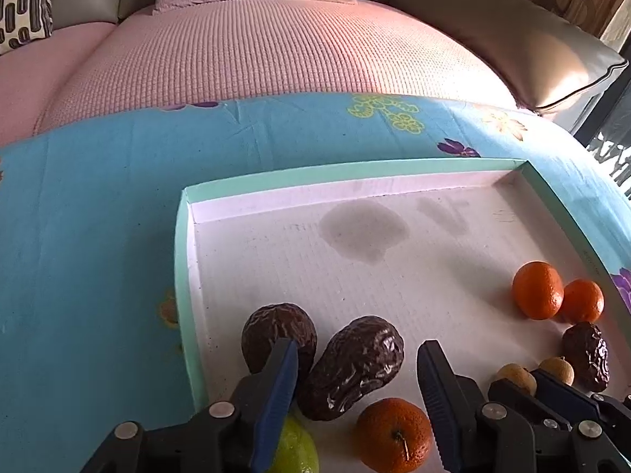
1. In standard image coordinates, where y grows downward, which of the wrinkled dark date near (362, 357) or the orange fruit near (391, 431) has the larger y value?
the orange fruit
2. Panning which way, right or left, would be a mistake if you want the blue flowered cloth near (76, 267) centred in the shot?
right
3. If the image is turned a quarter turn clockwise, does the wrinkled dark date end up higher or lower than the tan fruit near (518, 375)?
higher
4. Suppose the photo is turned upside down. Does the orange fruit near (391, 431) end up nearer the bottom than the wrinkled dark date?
no
